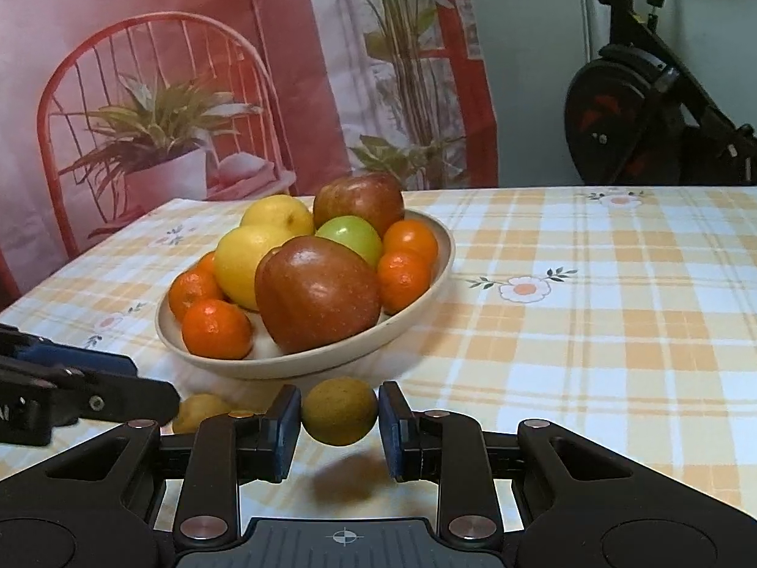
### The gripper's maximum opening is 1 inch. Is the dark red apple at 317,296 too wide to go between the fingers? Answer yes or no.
Yes

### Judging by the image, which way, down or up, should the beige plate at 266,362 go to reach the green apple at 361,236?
up

